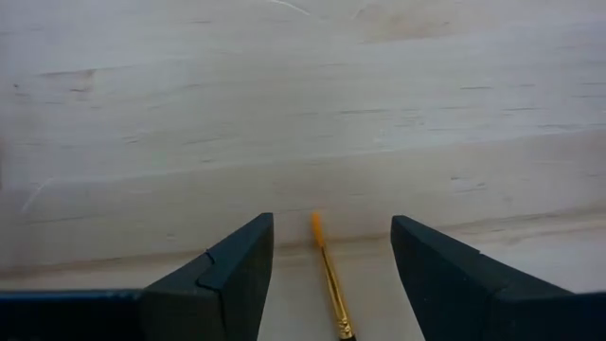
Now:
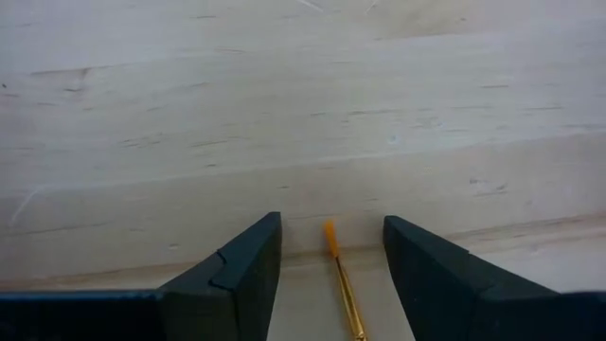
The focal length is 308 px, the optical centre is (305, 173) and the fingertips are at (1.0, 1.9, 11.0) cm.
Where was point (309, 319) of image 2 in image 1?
[296, 306]
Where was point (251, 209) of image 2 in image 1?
[244, 203]
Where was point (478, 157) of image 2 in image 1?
[459, 156]
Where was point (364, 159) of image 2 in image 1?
[351, 156]
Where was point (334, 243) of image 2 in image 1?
[320, 235]
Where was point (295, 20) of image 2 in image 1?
[287, 25]
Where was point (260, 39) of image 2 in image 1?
[254, 42]
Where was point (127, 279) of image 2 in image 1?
[132, 265]
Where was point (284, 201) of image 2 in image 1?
[275, 196]
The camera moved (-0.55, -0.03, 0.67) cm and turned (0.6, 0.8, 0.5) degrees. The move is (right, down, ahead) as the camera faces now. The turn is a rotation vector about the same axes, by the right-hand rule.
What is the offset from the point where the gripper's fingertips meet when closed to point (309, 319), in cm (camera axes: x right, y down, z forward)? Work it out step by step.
Same point in image 1: (296, 306)
Lens distortion: small
With the camera's turn undone = (296, 306) rotated by (-0.6, -0.8, -0.5) degrees = (293, 310)
Disparity in x = 293 − 309 = -16 px
Pixels from centre = 293 − 305 = -12 px
Depth = (focal length × move right − pixels from centre × move ahead) / disparity = (308 × (-0.55) − (-12) × 0.67) / (-16) = (-169.4 − (-8.04)) / (-16) = -161.36 / (-16) = 10.1 cm
Right of the camera = (x − centre x) × depth / focal length = (309 − 305) × 10.1 / 308 = 0.1 cm
Down from the camera = (y − centre y) × depth / focal length = (319 − 173) × 10.1 / 308 = 4.8 cm
From the fingertips = (right, down, depth) − fingertips = (0.1, 4.8, 10.1) − (1.0, 1.9, 11.0) = (-0.9, 2.9, -0.9) cm
Between the fingers? no
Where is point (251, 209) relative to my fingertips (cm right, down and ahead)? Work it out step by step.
Same point in image 1: (244, 203)
Lens distortion: small
With the camera's turn undone = (244, 203) rotated by (-0.6, -0.8, -0.5) degrees = (240, 207)
Disparity in x = 240 − 251 = -11 px
Pixels from centre = 240 − 305 = -65 px
Depth = (focal length × move right − pixels from centre × move ahead) / disparity = (308 × (-0.55) − (-65) × 0.67) / (-11) = (-169.4 − (-43.55)) / (-11) = -125.85 / (-11) = 11.4 cm
Right of the camera = (x − centre x) × depth / focal length = (251 − 305) × 11.4 / 308 = -2.0 cm
Down from the camera = (y − centre y) × depth / focal length = (209 − 173) × 11.4 / 308 = 1.3 cm
From the fingertips = (right, down, depth) − fingertips = (-2.0, 1.3, 11.4) − (1.0, 1.9, 11.0) = (-3.0, -0.6, 0.4) cm
Between the fingers? maybe
